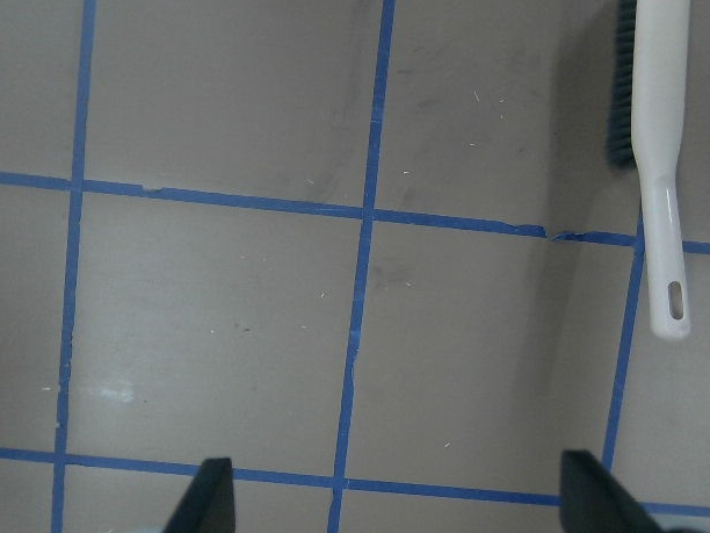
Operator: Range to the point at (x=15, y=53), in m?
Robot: 0.435 m
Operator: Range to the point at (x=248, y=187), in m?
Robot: 0.451 m
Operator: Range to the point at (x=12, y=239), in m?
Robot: 0.448 m
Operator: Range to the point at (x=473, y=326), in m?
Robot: 0.467 m
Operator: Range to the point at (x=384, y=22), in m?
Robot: 0.442 m
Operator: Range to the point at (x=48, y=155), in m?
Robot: 0.443 m
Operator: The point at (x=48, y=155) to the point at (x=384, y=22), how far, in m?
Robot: 0.297 m
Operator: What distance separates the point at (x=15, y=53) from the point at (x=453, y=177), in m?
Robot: 0.371 m
